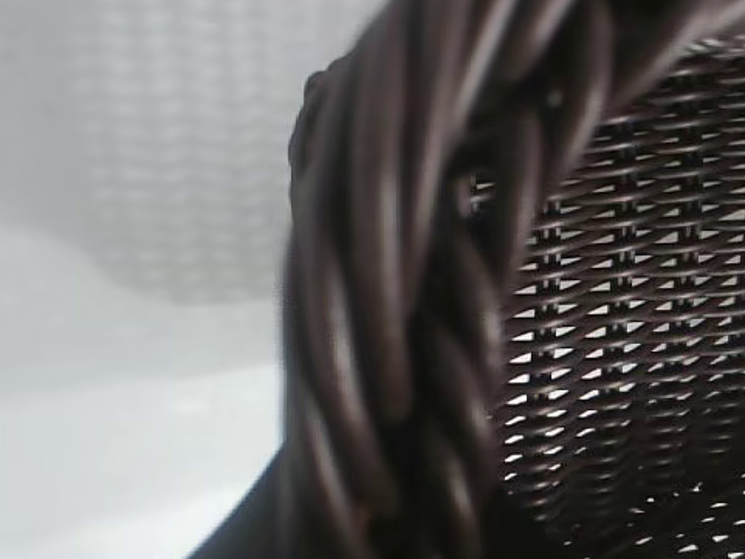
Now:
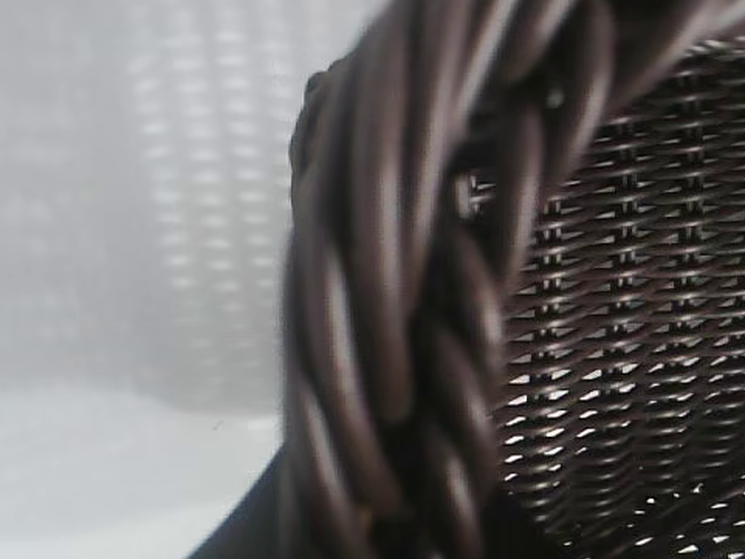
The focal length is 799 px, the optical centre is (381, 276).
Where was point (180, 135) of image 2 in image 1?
[188, 47]
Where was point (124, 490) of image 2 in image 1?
[64, 375]
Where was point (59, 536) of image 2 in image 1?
out of view
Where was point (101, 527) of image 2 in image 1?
[34, 407]
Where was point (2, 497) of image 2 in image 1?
out of view
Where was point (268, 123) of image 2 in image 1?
[271, 56]
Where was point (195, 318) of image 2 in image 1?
[166, 223]
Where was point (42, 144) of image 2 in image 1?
[58, 24]
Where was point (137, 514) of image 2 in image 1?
[70, 402]
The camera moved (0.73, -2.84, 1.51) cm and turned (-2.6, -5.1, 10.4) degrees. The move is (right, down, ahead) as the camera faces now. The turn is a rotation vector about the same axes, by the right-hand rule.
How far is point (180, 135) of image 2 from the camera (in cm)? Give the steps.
Match in image 1: (188, 47)
Lens distortion: small
With the camera's turn undone = (188, 47) rotated by (2.6, 5.1, -10.4) degrees = (219, 45)
Disparity in y = 45 − 135 = -90 px
Pixels from centre = 45 − 276 = -231 px
Depth = (focal length × move down − pixels from centre × move ahead) ÷ disparity = (799 × (-2.84) − (-231) × 1.51) ÷ (-90) = (-2269.16 − (-348.81)) ÷ (-90) = -1920.35 ÷ (-90) = 21.3 cm
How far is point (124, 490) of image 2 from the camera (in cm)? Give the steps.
Match in image 1: (64, 375)
Lens distortion: small
With the camera's turn undone = (64, 375) rotated by (2.6, 5.1, -10.4) degrees = (164, 383)
Disparity in y = 383 − 490 = -107 px
Pixels from centre = 383 − 276 = 107 px
Depth = (focal length × move down − pixels from centre × move ahead) ÷ disparity = (799 × (-2.84) − 107 × 1.51) ÷ (-107) = (-2269.16 − 161.57) ÷ (-107) = -2430.73 ÷ (-107) = 22.7 cm
